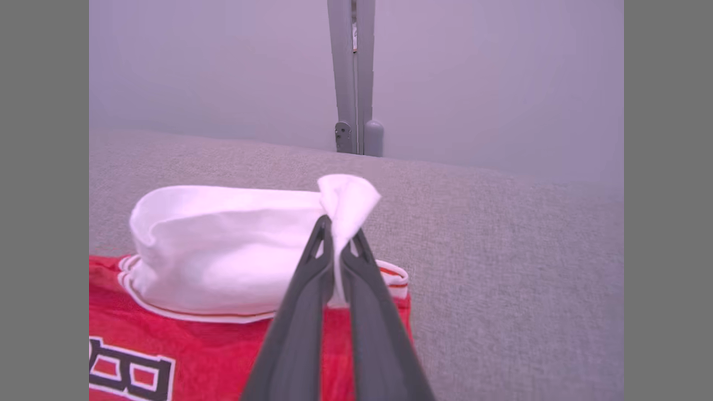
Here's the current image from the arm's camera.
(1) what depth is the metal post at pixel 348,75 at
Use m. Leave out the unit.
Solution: 0.525
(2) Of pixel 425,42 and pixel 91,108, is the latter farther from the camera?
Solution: yes
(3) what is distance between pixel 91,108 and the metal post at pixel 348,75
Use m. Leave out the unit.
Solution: 0.830
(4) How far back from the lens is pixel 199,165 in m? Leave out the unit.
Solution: 0.301
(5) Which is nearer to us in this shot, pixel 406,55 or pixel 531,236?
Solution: pixel 531,236
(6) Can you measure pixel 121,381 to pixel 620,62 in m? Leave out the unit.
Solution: 0.663
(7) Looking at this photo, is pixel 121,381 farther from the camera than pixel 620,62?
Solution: no
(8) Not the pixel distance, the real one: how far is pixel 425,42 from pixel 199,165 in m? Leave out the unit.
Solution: 0.400
